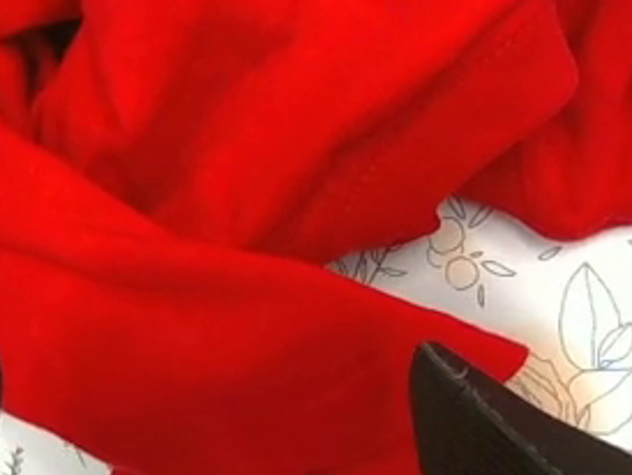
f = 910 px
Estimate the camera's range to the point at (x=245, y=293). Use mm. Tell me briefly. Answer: Roughly 165 mm from the viewpoint.
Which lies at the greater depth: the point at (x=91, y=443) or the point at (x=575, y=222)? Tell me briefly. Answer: Probably the point at (x=575, y=222).
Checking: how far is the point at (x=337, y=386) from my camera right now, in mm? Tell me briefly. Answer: Roughly 175 mm from the viewpoint.
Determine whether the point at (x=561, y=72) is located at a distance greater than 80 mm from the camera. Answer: Yes.
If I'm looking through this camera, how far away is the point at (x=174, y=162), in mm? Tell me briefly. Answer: That's 177 mm.
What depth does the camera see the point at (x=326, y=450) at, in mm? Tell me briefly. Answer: Approximately 189 mm.
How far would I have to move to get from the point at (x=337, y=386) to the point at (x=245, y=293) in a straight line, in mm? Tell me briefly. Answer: 27 mm
